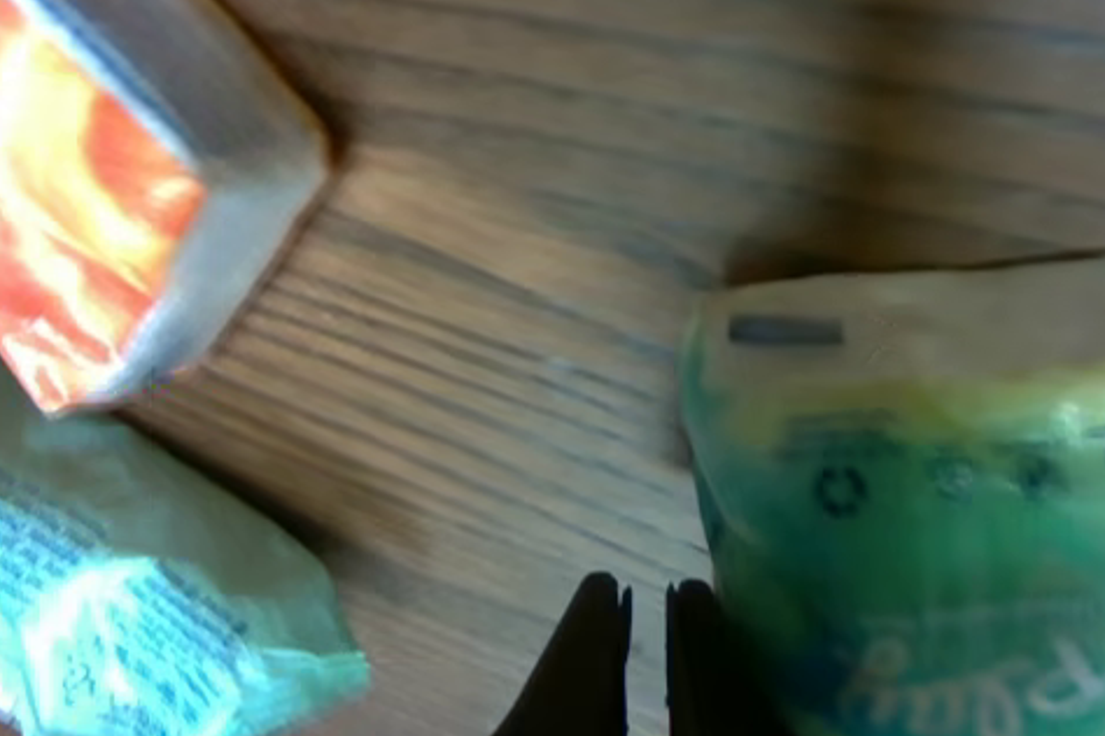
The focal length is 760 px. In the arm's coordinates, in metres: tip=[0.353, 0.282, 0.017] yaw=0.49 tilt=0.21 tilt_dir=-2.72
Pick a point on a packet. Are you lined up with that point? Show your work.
Packet: at (966, 436)
Spot straight below the gripper: (695, 519)
Gap right in the image: about 0.030 m
Gap up in the image: about 0.034 m
Image right, in the arm's axes = (cos(yaw), sin(yaw)) = (cos(0.49), sin(0.49)) = (0.882, 0.471)
Image up, in the arm's axes = (-sin(yaw), cos(yaw)) = (-0.471, 0.882)
Move = gap right * image right + gap up * image up = 0.030 * (0.882, 0.471) + 0.034 * (-0.471, 0.882) = (0.010, 0.044) m
Goal = tip + move = (0.353, 0.282) + (0.010, 0.044) = (0.363, 0.326) m
Distance to move = sqrt(0.010^2 + 0.044^2) = 0.045 m
Lined up (within 0.02 m)? 0.045 >= 0.02, so no
